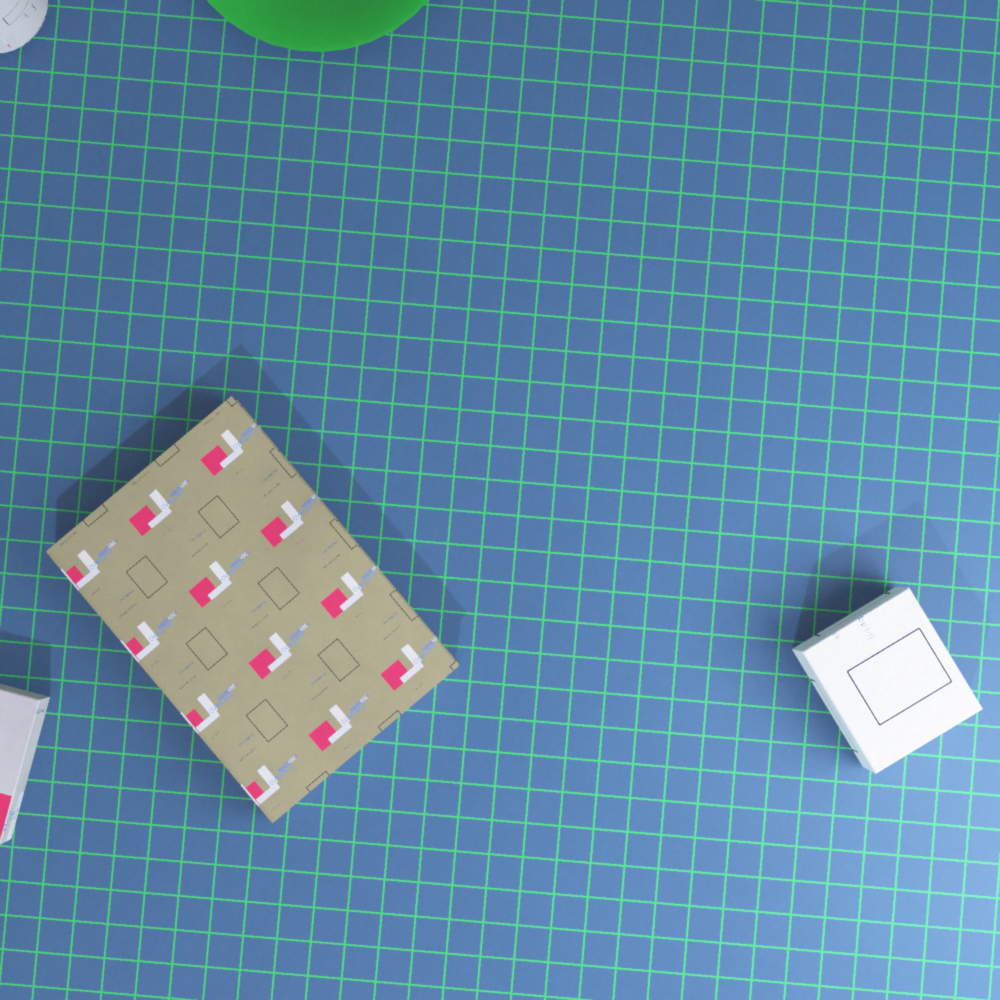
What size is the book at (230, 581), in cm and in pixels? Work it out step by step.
Actual size ≈ 20.4 cm
Endpoints: (139, 473), (366, 743)
Size in pixels = √((366 - 139)² + (743 - 473)²) = 353 px
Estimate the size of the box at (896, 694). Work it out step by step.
Actual size ≈ 8.4 cm
Endpoints: (848, 615), (925, 742)
Size in pixels = √((925 - 848)² + (742 - 615)²) = 149 px
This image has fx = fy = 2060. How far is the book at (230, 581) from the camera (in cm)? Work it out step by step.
Distance from the camera = focal length × actual size / size in pixels = 2060 × 20.4 / 353 = 119.0 cm
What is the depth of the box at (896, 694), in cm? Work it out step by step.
Distance from the camera = focal length × actual size / size in pixels = 2060 × 8.4 / 149 = 116.1 cm
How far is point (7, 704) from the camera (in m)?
1.18
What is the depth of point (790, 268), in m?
1.22
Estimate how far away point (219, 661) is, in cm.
118.6
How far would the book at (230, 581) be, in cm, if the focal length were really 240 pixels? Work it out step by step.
Distance from the camera = focal length × actual size / size in pixels = 240 × 20.4 / 353 = 13.9 cm
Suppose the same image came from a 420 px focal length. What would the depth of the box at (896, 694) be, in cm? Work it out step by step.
Distance from the camera = focal length × actual size / size in pixels = 420 × 8.4 / 149 = 23.7 cm
